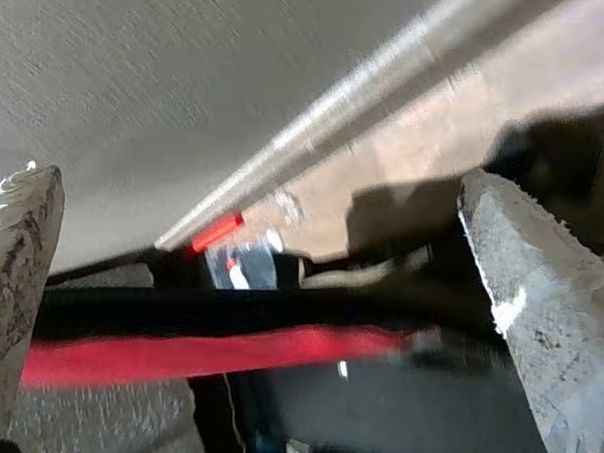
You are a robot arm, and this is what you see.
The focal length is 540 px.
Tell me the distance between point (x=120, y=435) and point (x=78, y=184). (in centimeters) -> Around 46 cm
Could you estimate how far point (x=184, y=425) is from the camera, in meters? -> Around 0.73 m
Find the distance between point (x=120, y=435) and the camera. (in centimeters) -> Around 68 cm
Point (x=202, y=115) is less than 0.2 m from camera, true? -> No
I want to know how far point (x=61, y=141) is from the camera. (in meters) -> Around 0.26 m
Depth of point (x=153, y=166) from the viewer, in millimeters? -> Around 358 mm
